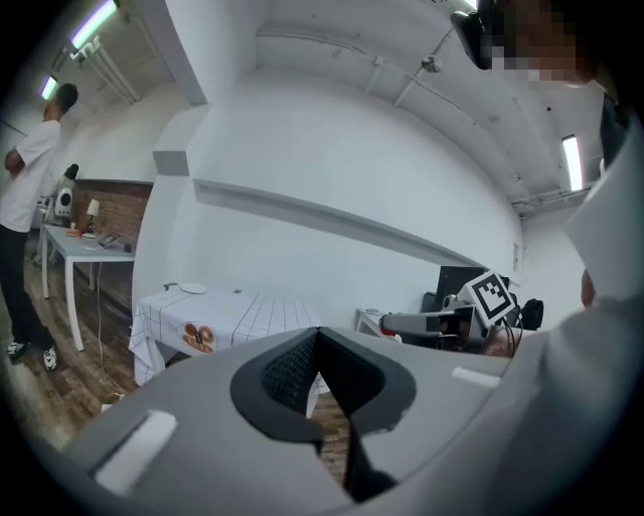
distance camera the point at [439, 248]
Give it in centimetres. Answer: That's 142.0cm.
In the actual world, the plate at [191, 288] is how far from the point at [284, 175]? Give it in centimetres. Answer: I get 98.3cm.
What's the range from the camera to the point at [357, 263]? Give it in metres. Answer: I'd estimate 1.322m.
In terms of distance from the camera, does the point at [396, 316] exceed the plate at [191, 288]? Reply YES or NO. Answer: NO
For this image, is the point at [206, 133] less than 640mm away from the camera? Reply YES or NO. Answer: NO
